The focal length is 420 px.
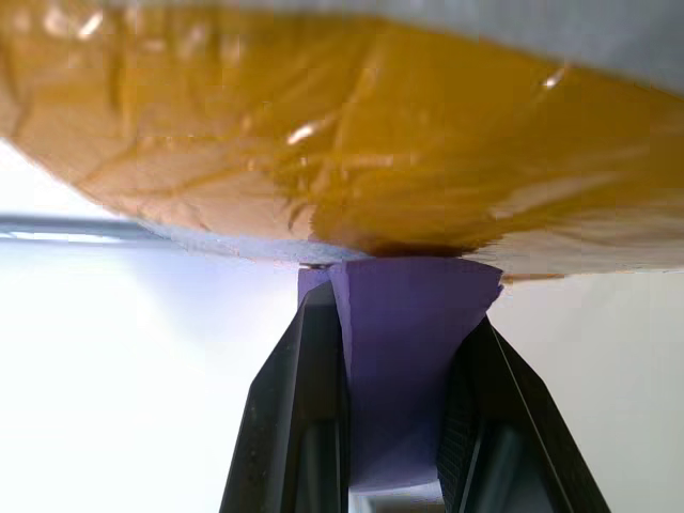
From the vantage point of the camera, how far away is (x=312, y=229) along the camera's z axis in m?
0.068

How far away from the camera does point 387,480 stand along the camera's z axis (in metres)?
0.078

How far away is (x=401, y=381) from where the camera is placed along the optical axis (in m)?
0.068

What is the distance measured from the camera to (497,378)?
65 mm

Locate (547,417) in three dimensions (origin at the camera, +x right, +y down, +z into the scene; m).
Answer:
(0.031, 0.024, 0.062)

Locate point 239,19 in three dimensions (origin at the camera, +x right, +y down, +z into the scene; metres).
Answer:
(-0.010, -0.023, 0.040)

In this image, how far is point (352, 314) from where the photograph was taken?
0.204 feet

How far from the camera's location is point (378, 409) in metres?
0.070

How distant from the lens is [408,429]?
72mm

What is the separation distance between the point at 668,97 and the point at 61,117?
0.239 feet

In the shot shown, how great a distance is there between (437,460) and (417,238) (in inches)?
1.66

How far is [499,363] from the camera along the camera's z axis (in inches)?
2.65

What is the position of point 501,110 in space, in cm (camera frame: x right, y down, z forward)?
(1.7, -1.6, 4.3)

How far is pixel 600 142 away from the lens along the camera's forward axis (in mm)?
46

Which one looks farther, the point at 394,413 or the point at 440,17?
the point at 394,413

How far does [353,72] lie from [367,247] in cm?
3.3

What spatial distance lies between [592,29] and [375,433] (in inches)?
2.51

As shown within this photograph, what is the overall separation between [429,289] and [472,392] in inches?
0.68
